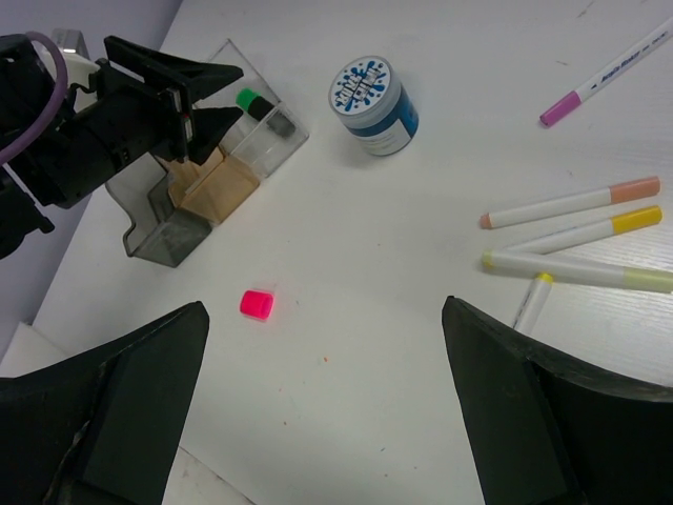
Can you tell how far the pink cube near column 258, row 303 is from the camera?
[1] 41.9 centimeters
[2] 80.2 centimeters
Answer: [1] 41.9 centimeters
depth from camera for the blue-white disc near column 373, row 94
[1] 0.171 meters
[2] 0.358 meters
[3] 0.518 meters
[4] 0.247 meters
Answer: [2] 0.358 meters
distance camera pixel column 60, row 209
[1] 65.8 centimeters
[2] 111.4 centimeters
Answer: [1] 65.8 centimeters
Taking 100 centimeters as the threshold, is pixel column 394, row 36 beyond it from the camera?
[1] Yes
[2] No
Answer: [2] No
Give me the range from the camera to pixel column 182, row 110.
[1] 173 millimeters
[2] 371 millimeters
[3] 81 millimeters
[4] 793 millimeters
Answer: [2] 371 millimeters
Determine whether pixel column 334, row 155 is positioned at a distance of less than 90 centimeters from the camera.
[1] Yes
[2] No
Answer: [1] Yes
